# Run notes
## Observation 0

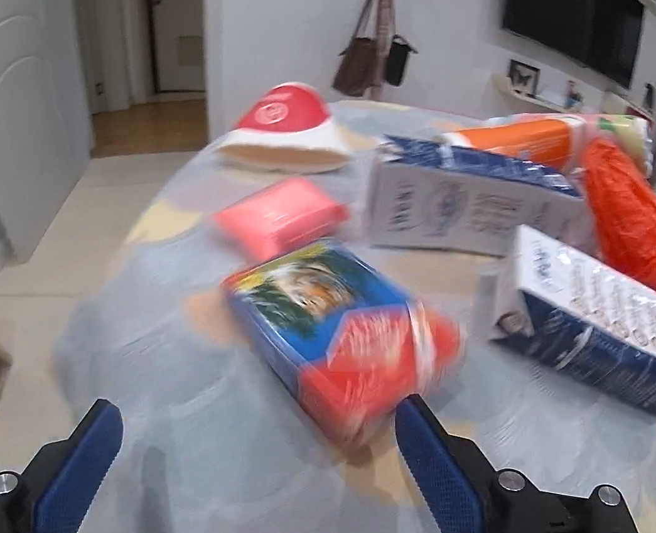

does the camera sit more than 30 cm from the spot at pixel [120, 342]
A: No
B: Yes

A

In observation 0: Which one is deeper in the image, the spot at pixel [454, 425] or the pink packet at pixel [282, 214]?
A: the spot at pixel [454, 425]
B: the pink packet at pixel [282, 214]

B

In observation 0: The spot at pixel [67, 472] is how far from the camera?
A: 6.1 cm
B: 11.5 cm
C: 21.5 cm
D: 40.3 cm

A

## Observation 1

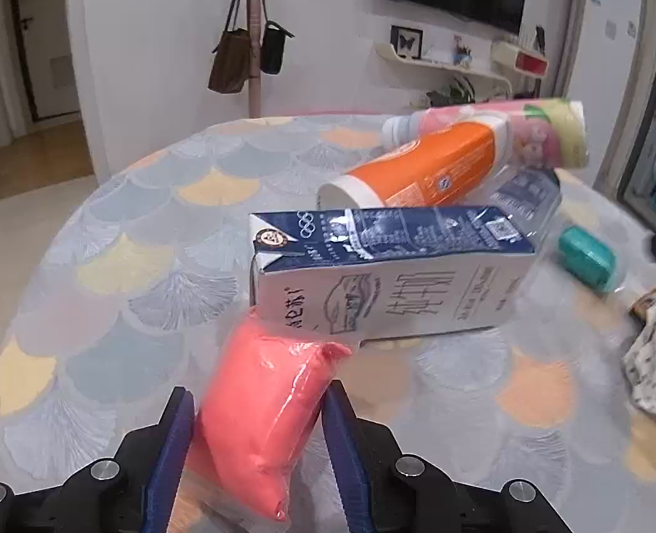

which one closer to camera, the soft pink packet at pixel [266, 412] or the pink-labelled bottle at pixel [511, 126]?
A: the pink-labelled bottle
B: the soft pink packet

B

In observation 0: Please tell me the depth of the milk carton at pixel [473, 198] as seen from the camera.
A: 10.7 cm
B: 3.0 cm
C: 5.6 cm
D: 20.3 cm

D

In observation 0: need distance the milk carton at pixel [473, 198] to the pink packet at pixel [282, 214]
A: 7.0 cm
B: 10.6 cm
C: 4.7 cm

B

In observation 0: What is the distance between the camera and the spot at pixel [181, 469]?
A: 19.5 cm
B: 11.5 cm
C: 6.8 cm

B

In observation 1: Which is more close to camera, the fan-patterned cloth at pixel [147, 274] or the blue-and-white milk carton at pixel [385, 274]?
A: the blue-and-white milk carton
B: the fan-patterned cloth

A

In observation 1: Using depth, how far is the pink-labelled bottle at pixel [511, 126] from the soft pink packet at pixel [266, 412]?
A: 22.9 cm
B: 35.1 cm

A

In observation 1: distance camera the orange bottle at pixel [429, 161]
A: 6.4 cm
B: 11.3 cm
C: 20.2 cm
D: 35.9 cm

C

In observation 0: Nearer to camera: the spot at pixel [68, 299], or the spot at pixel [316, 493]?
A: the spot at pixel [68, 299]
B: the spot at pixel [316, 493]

B

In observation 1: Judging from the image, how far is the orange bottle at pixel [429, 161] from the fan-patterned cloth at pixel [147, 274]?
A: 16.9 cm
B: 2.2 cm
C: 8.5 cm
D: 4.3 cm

A

